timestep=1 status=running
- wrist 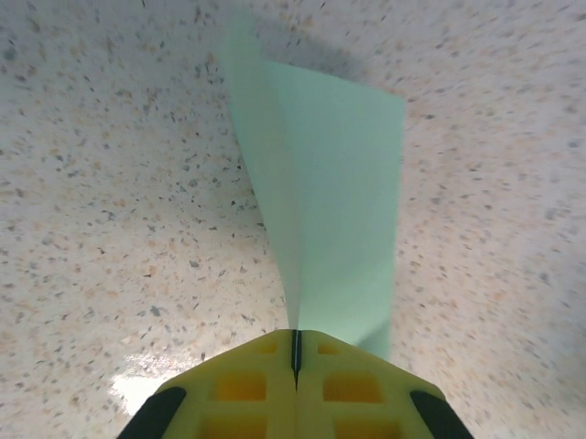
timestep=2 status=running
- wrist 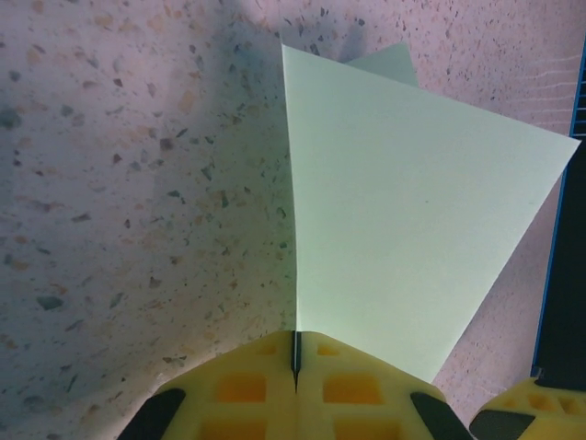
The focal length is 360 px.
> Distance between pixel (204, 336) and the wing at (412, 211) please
6.7 centimetres
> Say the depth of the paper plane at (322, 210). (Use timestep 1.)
16.1 centimetres
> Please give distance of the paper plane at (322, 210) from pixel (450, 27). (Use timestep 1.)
10.3 centimetres
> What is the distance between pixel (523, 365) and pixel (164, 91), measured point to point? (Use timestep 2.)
55.3 centimetres
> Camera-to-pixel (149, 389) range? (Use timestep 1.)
15.7 centimetres
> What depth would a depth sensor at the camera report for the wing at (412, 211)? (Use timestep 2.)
9.8 centimetres
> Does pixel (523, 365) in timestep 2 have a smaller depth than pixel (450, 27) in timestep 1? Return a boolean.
false
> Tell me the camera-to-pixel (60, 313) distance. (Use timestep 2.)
7.2 centimetres
